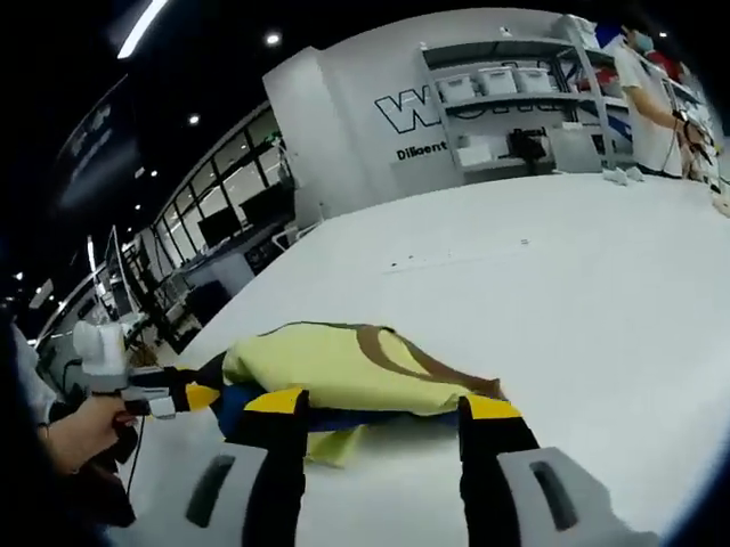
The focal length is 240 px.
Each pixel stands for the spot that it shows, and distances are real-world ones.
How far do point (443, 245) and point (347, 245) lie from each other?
0.279 m

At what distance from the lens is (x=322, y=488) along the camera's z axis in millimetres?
132

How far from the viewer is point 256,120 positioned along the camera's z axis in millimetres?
2619

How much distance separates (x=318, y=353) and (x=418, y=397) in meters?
0.077

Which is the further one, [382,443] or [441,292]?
[441,292]

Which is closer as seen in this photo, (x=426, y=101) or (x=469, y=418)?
(x=469, y=418)

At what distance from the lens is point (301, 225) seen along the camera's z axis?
2059 mm

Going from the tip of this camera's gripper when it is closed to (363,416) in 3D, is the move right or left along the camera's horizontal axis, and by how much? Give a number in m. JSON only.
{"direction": "left", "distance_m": 0.023}

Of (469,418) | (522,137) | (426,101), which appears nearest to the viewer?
(469,418)

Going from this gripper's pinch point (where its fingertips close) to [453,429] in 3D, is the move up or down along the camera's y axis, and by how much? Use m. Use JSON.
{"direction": "down", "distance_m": 0.053}

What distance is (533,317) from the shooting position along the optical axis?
21.3 cm

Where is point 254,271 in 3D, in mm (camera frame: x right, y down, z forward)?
(-1093, -118, 1928)

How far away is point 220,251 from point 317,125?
1.624 meters

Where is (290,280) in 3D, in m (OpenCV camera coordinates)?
(-0.208, -0.010, 0.541)

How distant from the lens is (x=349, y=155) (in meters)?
2.178

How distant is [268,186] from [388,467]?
3.834 m

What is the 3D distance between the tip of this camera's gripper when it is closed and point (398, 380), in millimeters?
16

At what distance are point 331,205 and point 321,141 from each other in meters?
0.718

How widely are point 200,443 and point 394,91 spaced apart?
281.3 centimetres

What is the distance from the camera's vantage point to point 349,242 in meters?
0.637

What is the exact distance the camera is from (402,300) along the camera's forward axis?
0.324 metres

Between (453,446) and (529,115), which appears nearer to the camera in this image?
(453,446)

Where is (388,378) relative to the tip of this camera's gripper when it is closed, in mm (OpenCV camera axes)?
(-5, 4, 16)

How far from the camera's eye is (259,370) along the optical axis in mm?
150

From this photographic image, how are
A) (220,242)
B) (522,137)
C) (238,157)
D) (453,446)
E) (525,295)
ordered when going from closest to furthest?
(453,446) < (525,295) < (522,137) < (220,242) < (238,157)

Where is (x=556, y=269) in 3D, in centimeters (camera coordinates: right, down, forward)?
(23.7, -2.1, 25.8)

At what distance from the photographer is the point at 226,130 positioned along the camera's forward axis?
2594 millimetres
